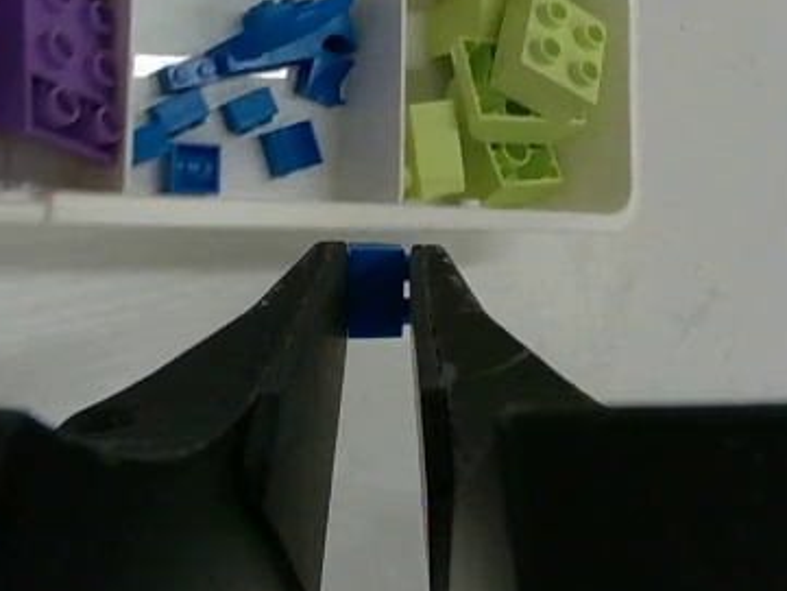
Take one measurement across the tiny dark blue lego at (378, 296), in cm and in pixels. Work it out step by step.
True size ≈ 1.6 cm
Edge pixels: (378, 245), (378, 336)
Size in pixels = 336 − 245 = 91 px
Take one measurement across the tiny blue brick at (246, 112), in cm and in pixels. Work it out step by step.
True size ≈ 1.8 cm
Edge pixels: (225, 123), (274, 99)
Size in pixels = √((274 − 225)² + (123 − 99)²) = 55 px
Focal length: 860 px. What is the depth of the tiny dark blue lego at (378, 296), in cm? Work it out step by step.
Distance from the camera = focal length × true size ÷ size in pixels = 860 × 1.6 ÷ 91 = 15.1 cm
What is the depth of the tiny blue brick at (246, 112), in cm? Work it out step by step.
Distance from the camera = focal length × true size ÷ size in pixels = 860 × 1.8 ÷ 55 = 28.1 cm
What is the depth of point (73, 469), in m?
0.042
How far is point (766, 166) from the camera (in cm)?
46.7
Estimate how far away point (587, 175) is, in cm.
31.8
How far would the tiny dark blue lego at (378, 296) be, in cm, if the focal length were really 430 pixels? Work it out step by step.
Distance from the camera = focal length × true size ÷ size in pixels = 430 × 1.6 ÷ 91 = 7.6 cm
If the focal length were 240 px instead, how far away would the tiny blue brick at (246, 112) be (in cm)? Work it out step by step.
Distance from the camera = focal length × true size ÷ size in pixels = 240 × 1.8 ÷ 55 = 7.9 cm
